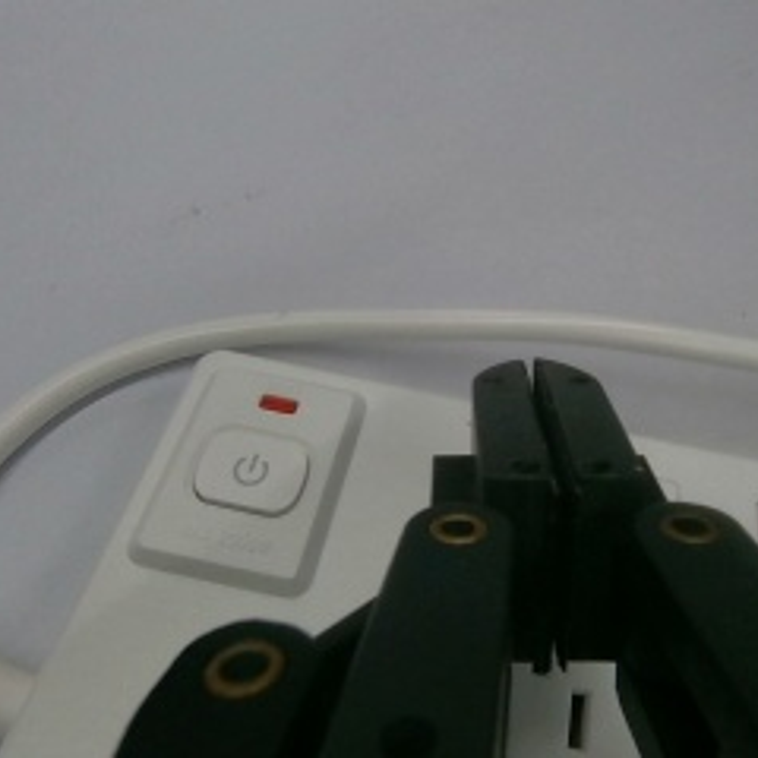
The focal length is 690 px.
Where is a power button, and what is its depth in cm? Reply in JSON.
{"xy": [251, 475], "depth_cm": 11.4}
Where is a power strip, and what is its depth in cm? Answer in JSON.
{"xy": [263, 544], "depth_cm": 10.8}
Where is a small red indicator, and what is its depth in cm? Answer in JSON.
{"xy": [273, 402], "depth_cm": 12.2}
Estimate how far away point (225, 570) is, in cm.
10.6
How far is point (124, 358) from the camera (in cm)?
14.9
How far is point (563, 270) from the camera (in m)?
0.185
